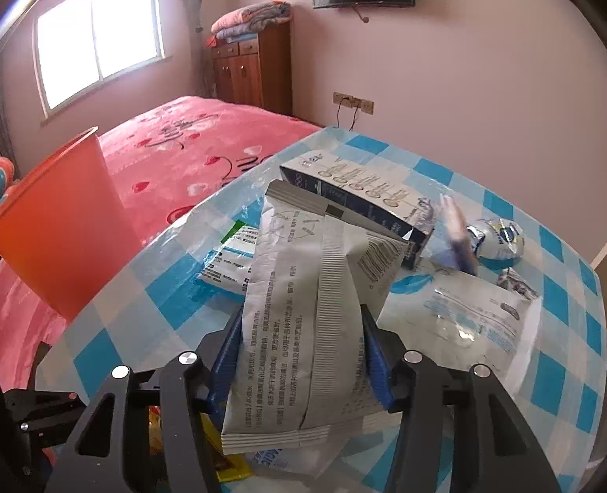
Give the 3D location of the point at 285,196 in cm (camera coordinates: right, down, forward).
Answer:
(-1.0, -2.8, 13.4)

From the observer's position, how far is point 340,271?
0.104 m

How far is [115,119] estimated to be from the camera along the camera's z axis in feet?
5.454

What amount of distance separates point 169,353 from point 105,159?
1.010 metres

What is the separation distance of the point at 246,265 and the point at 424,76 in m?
1.406

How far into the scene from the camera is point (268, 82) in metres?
1.585

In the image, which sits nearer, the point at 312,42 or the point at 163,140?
the point at 163,140

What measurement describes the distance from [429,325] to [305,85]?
2.003 meters

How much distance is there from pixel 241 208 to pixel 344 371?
0.203 metres

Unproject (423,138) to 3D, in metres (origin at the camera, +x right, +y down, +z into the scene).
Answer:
(0.703, -0.635, 1.201)

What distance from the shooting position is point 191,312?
17.2 centimetres

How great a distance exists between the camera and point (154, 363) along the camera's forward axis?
0.464 feet

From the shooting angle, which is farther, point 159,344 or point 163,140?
point 163,140

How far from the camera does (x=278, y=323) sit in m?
0.092

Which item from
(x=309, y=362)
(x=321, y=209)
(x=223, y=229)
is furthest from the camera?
(x=223, y=229)

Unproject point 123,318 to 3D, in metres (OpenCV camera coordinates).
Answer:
(-0.157, 0.062, 0.162)

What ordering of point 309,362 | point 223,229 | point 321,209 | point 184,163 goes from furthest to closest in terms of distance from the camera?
point 184,163, point 223,229, point 321,209, point 309,362

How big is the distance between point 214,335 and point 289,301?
33 mm

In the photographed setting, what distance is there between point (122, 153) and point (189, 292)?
897mm

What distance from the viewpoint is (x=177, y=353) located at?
14.9 centimetres

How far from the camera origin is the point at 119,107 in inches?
63.71

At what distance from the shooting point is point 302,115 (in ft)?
6.103

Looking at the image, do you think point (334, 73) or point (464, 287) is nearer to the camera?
point (464, 287)
